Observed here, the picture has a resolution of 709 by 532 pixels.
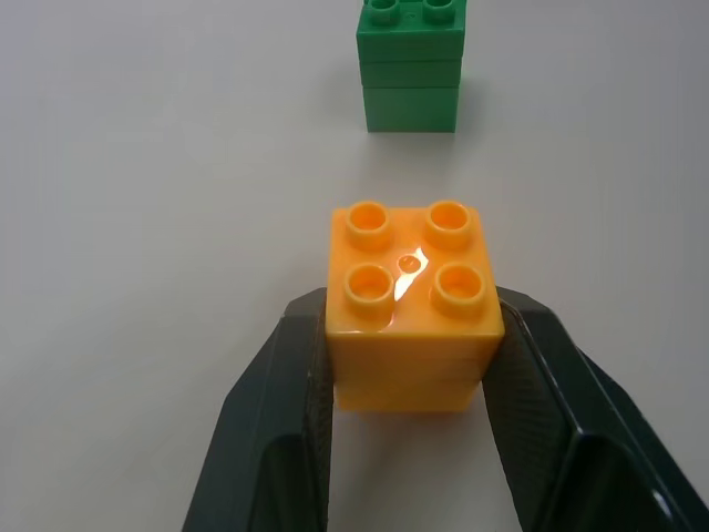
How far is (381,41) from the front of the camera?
0.127 meters

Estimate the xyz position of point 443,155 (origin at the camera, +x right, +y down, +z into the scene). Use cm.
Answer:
(3.0, -3.7, 14.6)

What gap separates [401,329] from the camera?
7.5cm

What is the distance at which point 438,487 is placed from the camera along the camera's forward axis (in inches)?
3.31

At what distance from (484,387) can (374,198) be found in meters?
0.073

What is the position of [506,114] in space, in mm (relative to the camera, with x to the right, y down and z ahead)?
(53, -53, 150)

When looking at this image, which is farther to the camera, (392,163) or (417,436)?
(392,163)

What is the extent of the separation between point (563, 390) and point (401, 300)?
0.030m

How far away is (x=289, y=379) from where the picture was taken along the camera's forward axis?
0.211ft

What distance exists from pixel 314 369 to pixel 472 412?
0.137 ft

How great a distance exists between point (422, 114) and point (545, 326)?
0.314 feet

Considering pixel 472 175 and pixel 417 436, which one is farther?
pixel 472 175

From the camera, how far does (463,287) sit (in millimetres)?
80

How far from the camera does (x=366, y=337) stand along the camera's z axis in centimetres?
7.6

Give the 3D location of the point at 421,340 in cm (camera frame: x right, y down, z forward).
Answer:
(1.2, 1.3, 7.6)

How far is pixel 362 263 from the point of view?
0.257ft

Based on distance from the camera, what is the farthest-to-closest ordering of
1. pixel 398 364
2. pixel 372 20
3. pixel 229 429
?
1. pixel 372 20
2. pixel 398 364
3. pixel 229 429

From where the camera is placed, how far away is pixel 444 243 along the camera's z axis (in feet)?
0.276

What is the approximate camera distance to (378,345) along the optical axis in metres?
0.078

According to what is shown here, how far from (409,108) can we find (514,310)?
0.091 m

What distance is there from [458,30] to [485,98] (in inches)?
1.59

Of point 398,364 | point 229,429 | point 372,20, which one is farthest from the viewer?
point 372,20

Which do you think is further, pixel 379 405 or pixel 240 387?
pixel 379 405
